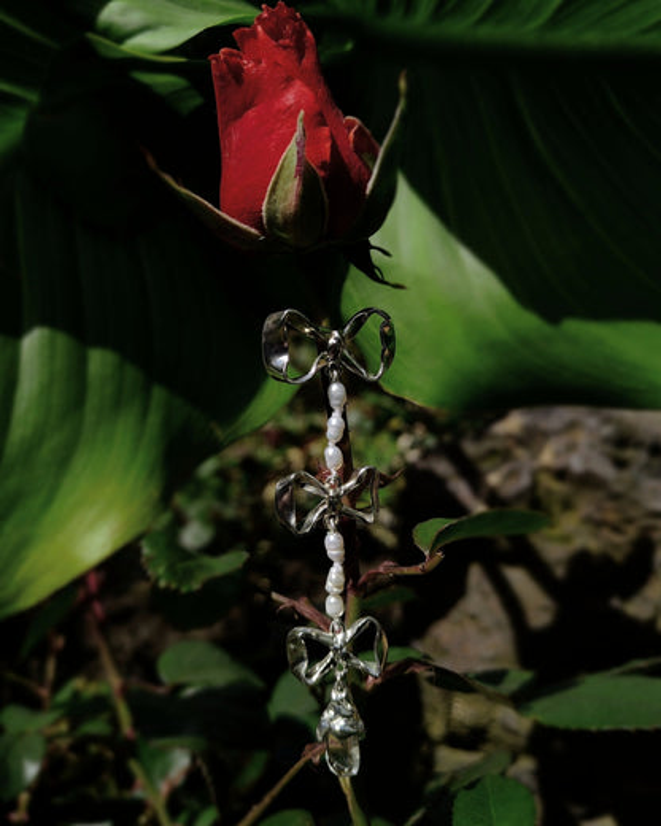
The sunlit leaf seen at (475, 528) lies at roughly 22 cm from the camera.
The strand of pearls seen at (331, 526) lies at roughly 21 cm from the camera.
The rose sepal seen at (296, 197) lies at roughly 20 cm from the camera.
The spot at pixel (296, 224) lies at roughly 21 cm from the camera.
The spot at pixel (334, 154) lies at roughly 21 cm from the camera.
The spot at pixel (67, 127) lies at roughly 28 cm from the camera.
